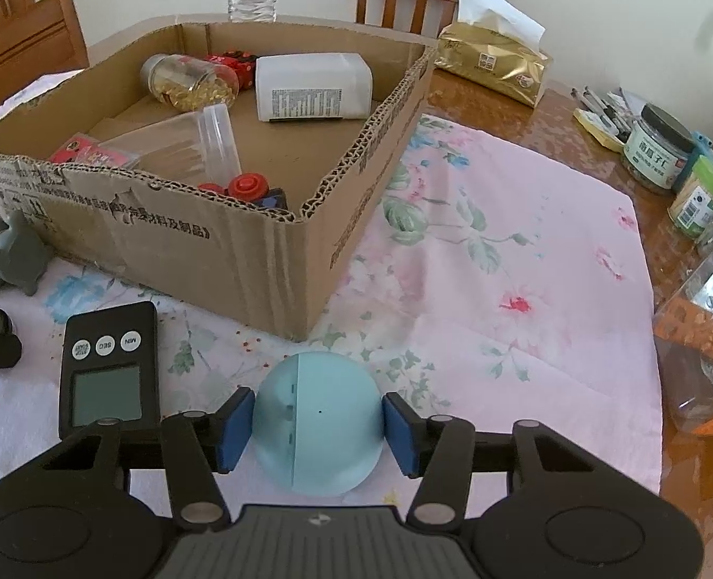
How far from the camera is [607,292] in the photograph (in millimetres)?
222

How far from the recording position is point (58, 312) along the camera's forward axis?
0.559 ft

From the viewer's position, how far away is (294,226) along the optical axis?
0.379 feet

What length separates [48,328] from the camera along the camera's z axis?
0.164m

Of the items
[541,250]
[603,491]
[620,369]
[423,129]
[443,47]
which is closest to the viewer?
[603,491]

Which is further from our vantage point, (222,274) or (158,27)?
(158,27)

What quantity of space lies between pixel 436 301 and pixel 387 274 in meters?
0.029

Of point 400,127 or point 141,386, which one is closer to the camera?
point 141,386

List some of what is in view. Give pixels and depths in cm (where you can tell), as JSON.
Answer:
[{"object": "open cardboard box", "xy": [205, 241], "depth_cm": 13.3}, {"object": "floral tablecloth", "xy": [517, 241], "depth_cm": 23.8}, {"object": "clear plastic jar", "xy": [205, 142]}, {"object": "pale blue ball", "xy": [327, 421], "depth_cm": 12.1}, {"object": "gold tissue pack", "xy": [497, 63], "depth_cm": 36.9}, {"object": "white plastic bottle", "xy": [313, 83], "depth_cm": 24.7}]

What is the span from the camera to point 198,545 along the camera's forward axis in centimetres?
4.4

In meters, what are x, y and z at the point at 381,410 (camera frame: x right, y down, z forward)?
(0.009, 0.042, 0.132)

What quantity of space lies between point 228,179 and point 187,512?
6.30 inches

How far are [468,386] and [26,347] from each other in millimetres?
229

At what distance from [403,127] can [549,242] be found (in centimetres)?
12.2

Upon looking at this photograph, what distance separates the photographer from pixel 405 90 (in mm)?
192

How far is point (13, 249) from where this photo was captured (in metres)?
0.155

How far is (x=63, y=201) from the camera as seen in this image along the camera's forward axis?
0.473 feet

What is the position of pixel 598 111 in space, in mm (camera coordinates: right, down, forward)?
(324, -235, 409)
